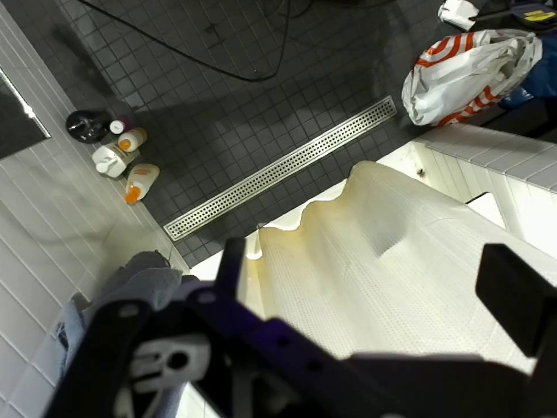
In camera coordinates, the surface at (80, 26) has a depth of 129.1cm.
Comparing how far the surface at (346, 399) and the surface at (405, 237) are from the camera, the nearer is the surface at (346, 399).
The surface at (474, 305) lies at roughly 78.5cm from the camera.
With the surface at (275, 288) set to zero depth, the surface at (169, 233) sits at 39.1cm.
